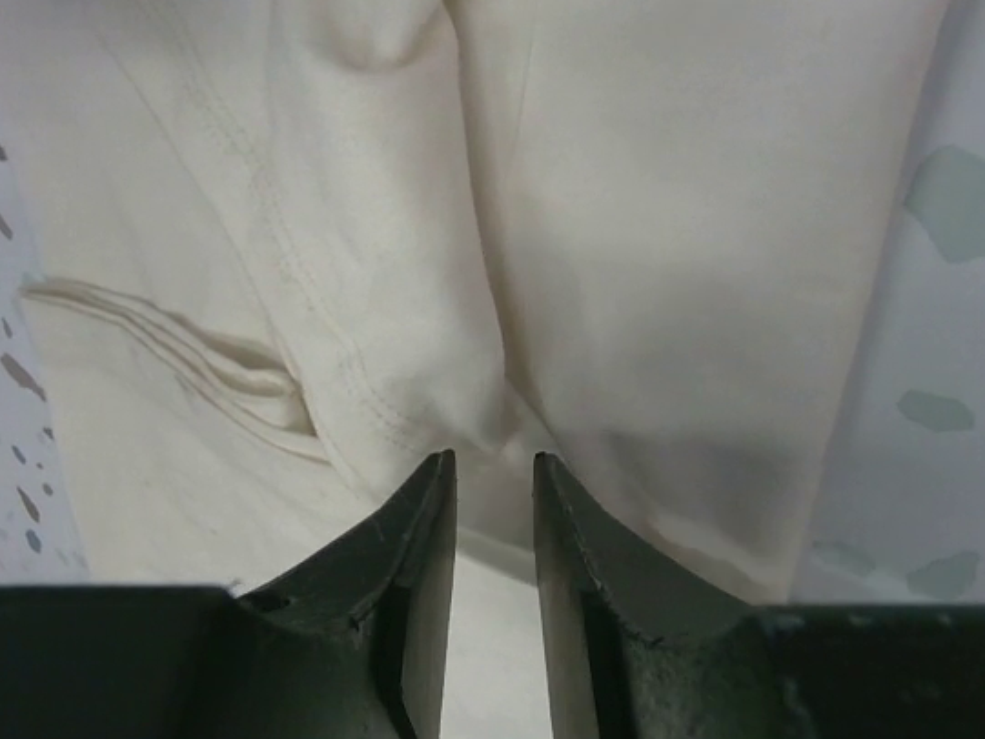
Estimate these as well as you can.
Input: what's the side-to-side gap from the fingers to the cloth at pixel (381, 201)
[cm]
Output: left: 2.0 centimetres
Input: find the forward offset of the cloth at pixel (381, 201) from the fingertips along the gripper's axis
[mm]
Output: about 26 millimetres
